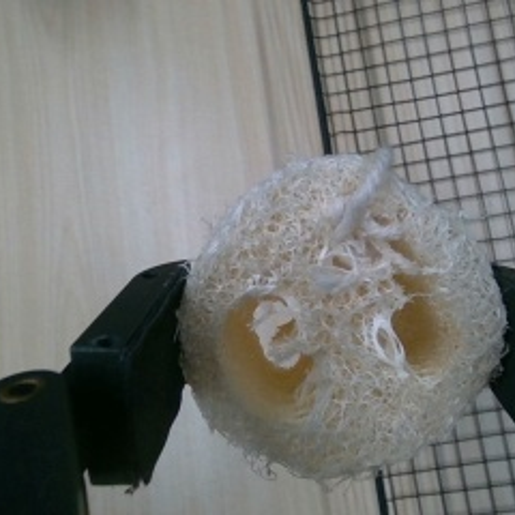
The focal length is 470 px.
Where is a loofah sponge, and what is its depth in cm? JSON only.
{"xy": [342, 312], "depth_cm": 7.2}
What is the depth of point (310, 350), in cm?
7.4
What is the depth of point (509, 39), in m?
0.275
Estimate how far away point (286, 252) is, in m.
0.071
